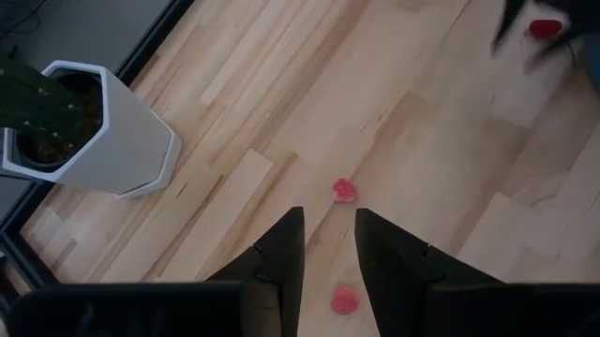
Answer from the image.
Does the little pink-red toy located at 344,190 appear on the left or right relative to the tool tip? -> right
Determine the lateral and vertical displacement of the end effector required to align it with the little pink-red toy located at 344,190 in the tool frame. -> 3.7 cm right, then 8.1 cm down
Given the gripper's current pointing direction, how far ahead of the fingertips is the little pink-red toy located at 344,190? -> 21.8 cm
